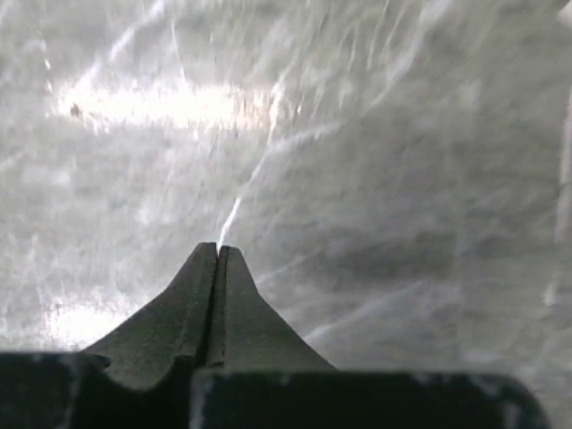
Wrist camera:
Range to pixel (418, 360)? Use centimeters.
About 22.9 cm from the camera.
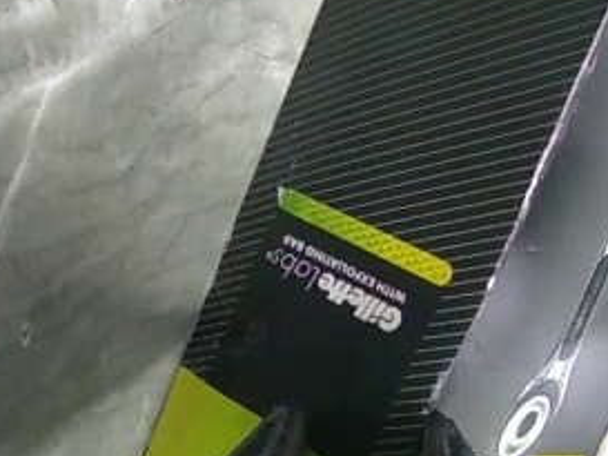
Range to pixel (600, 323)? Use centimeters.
About 18.0 cm from the camera.
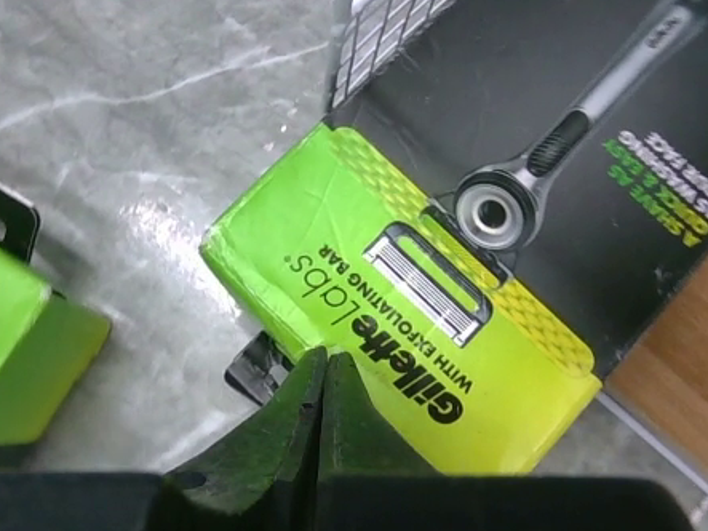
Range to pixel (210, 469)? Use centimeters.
About 7.8 cm from the camera.
